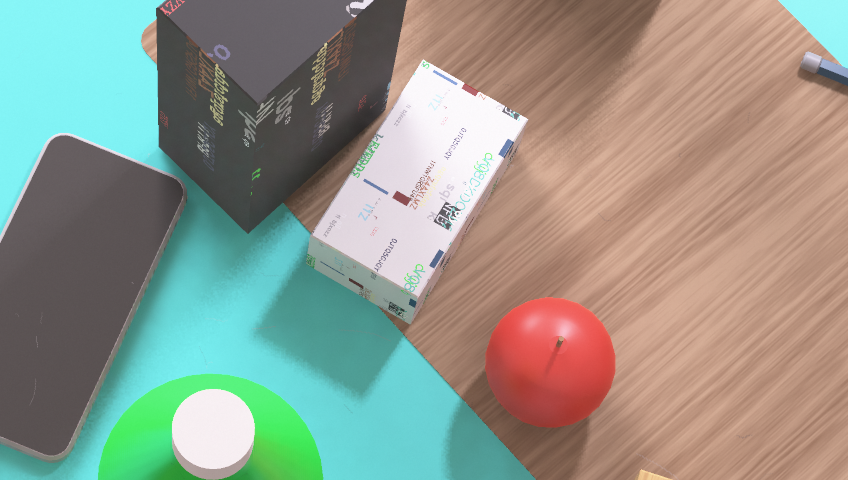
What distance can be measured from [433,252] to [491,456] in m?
0.104

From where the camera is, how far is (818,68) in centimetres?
135.9

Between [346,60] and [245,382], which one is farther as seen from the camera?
[346,60]

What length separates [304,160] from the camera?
4.220 feet

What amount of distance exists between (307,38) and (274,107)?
0.116 ft

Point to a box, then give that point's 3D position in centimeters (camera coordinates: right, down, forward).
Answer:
(415, 191), at (-0.4, -2.4, 127.8)

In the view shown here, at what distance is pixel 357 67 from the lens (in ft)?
4.044

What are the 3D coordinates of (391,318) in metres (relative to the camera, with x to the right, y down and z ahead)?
(-0.016, 0.039, 1.302)

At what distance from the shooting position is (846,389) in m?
1.310

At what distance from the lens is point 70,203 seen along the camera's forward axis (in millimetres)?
1299

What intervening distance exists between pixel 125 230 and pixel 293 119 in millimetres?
130

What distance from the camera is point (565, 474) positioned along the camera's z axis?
1283 millimetres

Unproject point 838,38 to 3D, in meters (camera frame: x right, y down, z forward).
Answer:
(0.216, -0.105, 1.375)

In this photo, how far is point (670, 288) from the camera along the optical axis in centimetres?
132.0

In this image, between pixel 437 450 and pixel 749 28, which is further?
pixel 749 28

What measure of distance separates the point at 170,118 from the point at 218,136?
0.049 meters

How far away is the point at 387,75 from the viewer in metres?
1.288

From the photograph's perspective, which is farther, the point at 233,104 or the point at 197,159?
the point at 197,159
